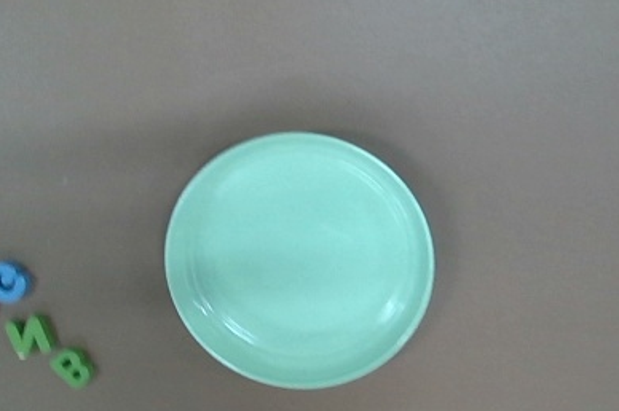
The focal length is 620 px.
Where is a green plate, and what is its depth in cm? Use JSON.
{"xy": [300, 250], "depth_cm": 47.4}
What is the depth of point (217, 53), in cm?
43.9
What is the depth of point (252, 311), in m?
0.487
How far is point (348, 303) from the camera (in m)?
0.485
